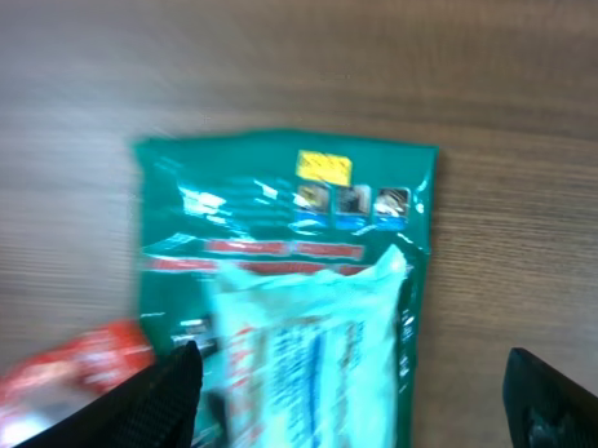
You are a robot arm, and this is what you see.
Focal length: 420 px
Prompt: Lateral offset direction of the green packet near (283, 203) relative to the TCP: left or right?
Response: left

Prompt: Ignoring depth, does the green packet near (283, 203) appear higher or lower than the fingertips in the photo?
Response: higher

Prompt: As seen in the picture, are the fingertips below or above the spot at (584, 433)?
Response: above

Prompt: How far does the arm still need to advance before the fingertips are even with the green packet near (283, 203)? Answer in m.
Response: ~0.095 meters

